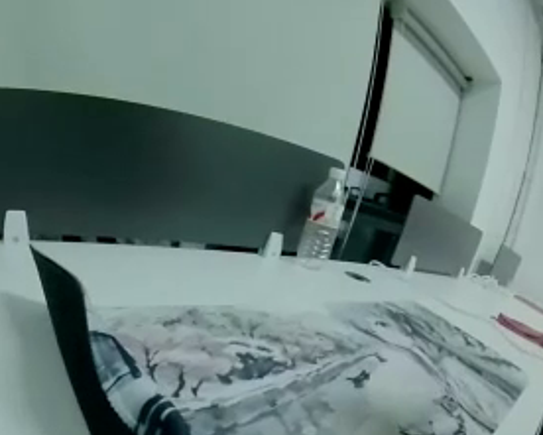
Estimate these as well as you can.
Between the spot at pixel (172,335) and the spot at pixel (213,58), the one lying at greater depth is the spot at pixel (213,58).
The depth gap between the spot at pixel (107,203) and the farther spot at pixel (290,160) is 203 mm.
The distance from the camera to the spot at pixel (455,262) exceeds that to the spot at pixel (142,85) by 751 mm.
